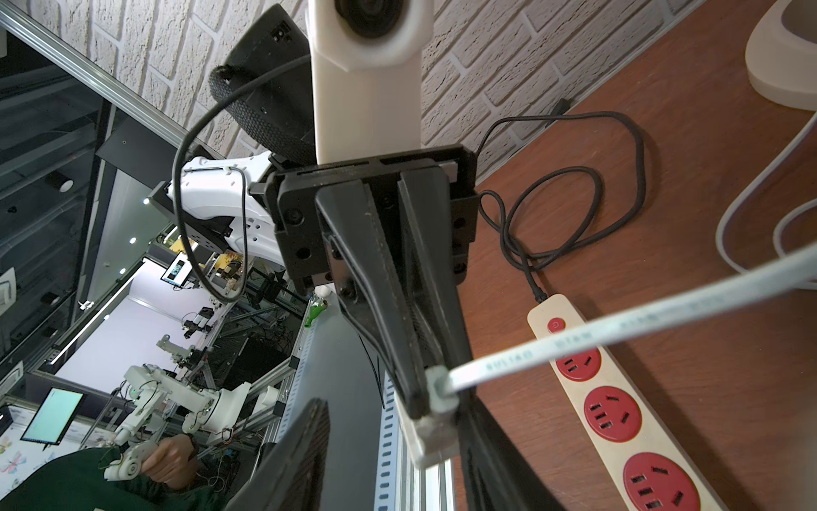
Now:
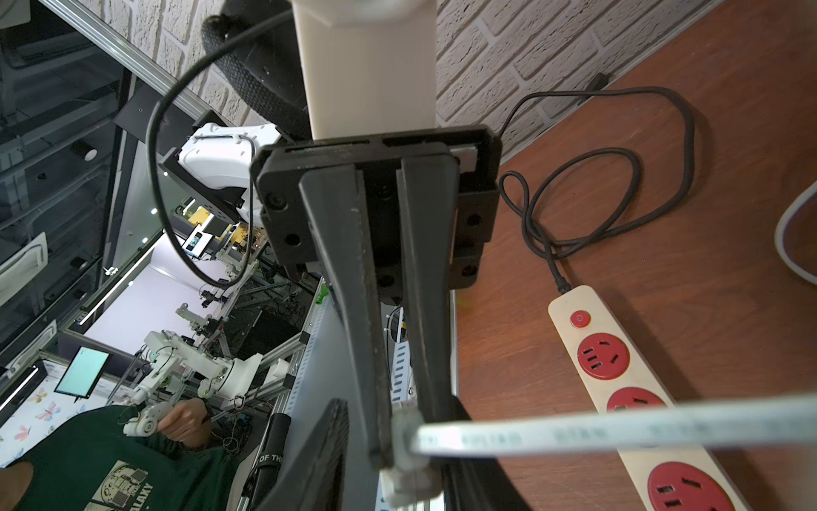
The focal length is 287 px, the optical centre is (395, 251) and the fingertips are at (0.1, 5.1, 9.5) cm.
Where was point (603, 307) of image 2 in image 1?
[576, 314]
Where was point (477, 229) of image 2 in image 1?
[463, 231]
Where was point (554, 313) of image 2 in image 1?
[533, 321]
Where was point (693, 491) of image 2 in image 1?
[662, 478]
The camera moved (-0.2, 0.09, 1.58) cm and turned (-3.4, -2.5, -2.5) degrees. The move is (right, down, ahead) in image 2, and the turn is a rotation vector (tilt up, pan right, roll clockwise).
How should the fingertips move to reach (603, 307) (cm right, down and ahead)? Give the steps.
Same point in image 1: (576, 314)
Lens distortion: small
Corrected for the turn = (576, 314) rotated by (3.4, 2.5, 2.5) degrees = (589, 306)
Disparity in x = 589 − 603 = -14 px
Pixels from centre = 589 − 395 = 194 px
Depth = (focal length × move right − pixels from centre × move ahead) / disparity = (287 × (-0.2) − 194 × 1.58) / (-14) = (-57.4 − 306.52) / (-14) = -363.92 / (-14) = 26.0 cm
Right of the camera ≈ 18.9 cm
Down from the camera ≈ 4.8 cm
From the fingertips = (right, down, depth) − fingertips = (18.9, 4.8, 26.0) − (0.1, 5.1, 9.5) = (18.8, -0.3, 16.5) cm
If I closed now, would that point be between the fingertips? no
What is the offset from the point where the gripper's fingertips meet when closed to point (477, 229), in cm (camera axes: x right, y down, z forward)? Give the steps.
Same point in image 1: (463, 231)
Lens distortion: small, but non-square pixels can throw off triangulation
Estimated depth ≈ 14.1 cm
Right of the camera = (x − centre x) × depth / focal length = (477 − 395) × 14.1 / 287 = 4.0 cm
Down from the camera = (y − centre y) × depth / focal length = (229 − 251) × 14.1 / 287 = -1.1 cm
From the fingertips = (right, down, depth) − fingertips = (4.0, -1.1, 14.1) − (0.1, 5.1, 9.5) = (3.9, -6.2, 4.6) cm
If I closed now, would that point be between the fingertips? no
